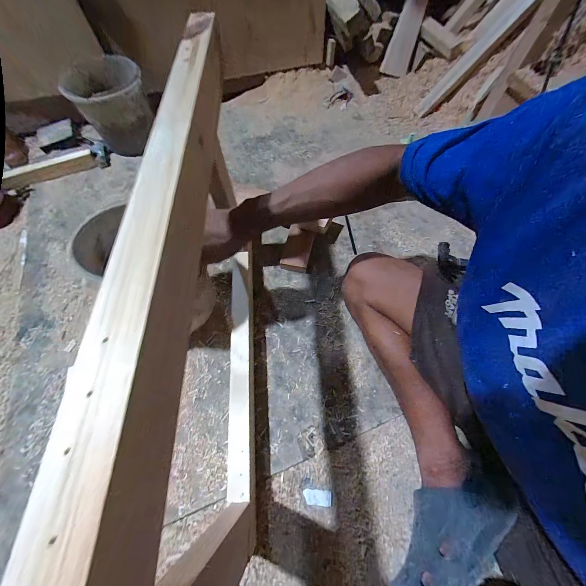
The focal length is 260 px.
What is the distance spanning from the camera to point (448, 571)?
341mm

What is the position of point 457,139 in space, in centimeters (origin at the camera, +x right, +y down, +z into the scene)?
(18.6, -17.3, 28.9)

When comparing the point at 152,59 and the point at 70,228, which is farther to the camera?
the point at 152,59

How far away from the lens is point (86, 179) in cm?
79.8

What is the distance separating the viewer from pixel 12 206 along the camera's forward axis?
0.764 meters

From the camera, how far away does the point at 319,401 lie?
0.510 metres

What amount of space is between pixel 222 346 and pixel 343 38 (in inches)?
40.75

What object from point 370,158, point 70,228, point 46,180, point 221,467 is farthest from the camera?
point 46,180

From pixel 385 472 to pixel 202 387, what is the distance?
381 millimetres

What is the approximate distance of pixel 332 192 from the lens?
14.35 inches

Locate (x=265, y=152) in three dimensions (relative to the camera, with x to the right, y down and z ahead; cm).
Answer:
(-9.1, -46.0, 84.0)

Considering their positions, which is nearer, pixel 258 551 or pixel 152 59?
pixel 258 551

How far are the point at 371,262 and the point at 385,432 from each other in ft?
1.065

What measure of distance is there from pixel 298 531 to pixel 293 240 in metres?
0.599

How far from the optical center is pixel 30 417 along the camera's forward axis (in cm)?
49.0

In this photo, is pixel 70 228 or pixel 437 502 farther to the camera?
pixel 70 228

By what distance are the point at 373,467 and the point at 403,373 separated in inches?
7.09

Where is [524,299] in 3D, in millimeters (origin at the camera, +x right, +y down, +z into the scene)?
(228, 7, 253)

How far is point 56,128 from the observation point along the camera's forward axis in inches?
33.40

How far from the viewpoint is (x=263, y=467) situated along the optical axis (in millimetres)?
459

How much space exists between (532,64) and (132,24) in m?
1.094

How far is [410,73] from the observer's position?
3.139 feet

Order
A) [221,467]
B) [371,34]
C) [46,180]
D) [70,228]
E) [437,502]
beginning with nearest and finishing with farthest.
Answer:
[437,502] < [221,467] < [70,228] < [46,180] < [371,34]
